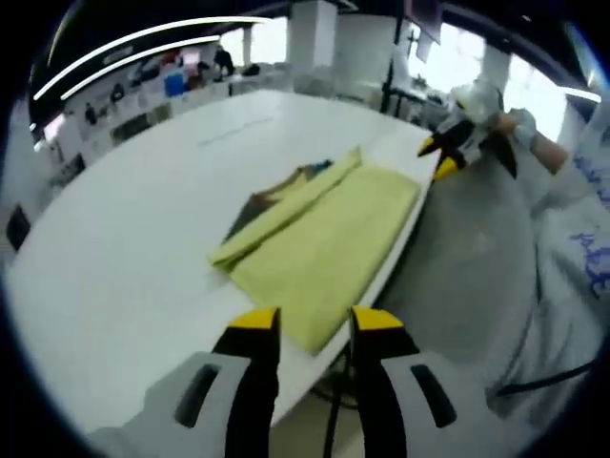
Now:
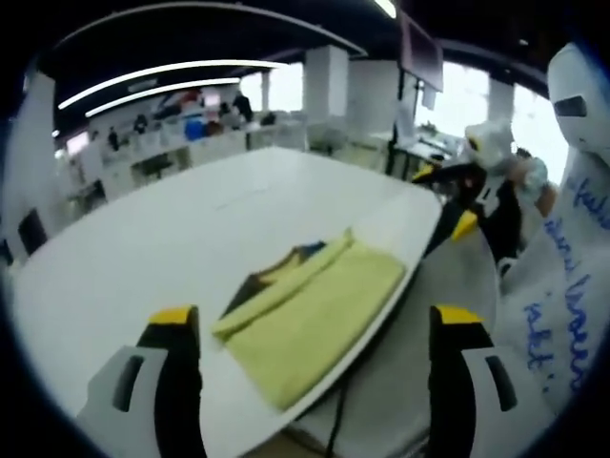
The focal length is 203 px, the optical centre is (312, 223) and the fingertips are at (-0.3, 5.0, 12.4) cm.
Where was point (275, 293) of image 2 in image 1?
[285, 210]
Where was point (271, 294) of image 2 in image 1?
[279, 211]
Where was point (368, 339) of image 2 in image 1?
[397, 255]
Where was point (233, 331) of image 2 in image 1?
[238, 257]
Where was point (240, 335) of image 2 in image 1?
[247, 261]
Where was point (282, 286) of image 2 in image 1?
[291, 203]
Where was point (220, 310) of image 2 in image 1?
[222, 234]
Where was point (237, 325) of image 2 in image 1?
[244, 249]
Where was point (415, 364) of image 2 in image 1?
[448, 287]
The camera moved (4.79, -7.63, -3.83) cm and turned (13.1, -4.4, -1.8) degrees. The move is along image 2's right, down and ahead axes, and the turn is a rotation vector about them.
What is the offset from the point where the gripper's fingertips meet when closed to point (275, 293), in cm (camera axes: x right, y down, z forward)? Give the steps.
Same point in image 1: (285, 210)
Lens distortion: too large to triangulate
Depth by eye ≈ 34.1 cm
Right of the camera ≈ -6.6 cm
Down from the camera ≈ 12.4 cm
From the fingertips = (right, down, depth) − fingertips = (-6.6, 12.4, 34.1) − (-0.3, 5.0, 12.4) = (-6.3, 7.4, 21.7) cm
Between the fingers? no
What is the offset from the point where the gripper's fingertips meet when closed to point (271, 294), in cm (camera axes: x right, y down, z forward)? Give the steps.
Same point in image 1: (279, 211)
Lens distortion: too large to triangulate
Depth by eye ≈ 33.9 cm
Right of the camera ≈ -7.4 cm
Down from the camera ≈ 12.5 cm
From the fingertips = (right, down, depth) − fingertips = (-7.4, 12.5, 33.9) − (-0.3, 5.0, 12.4) = (-7.1, 7.5, 21.5) cm
Between the fingers? no
